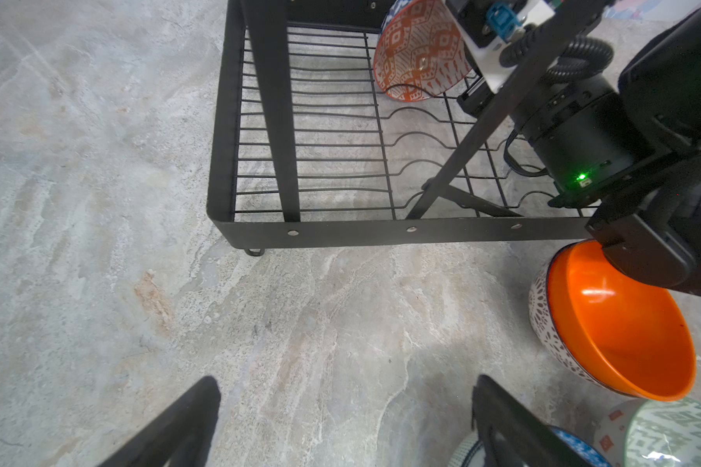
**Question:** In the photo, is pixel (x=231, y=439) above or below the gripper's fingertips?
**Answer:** In the photo, pixel (x=231, y=439) is below the gripper's fingertips.

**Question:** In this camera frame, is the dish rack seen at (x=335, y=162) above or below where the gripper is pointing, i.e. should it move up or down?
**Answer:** I'd say up.

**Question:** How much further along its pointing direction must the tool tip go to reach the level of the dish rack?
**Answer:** Roughly 24cm ahead of the tips.

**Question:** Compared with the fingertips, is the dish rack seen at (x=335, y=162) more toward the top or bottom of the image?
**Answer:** The dish rack seen at (x=335, y=162) is closer to the top edge than the fingertips.

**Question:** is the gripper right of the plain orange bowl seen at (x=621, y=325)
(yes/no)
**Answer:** No

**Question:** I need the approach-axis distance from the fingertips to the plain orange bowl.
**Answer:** Something like 11cm.

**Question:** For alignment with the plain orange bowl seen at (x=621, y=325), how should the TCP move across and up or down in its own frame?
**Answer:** Move the gripper 25cm to the right and 8cm down.

